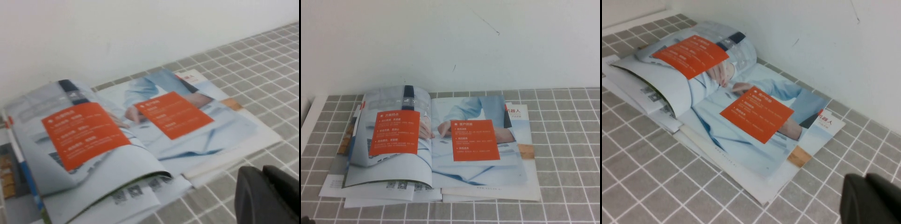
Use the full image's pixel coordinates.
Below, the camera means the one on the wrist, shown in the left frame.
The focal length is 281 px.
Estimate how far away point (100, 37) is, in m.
0.589
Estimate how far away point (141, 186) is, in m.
0.422
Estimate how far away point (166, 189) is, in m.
0.421
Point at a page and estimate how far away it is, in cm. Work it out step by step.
Pixel: (84, 135)
Edge pixels: (28, 165), (123, 123)
Apparent span = √((123 − 28)² + (165 − 123)²) = 104 px
True span ≈ 16.5 cm
Depth = focal length × true span ÷ apparent span = 281 × 16.5 ÷ 104 = 44.6 cm
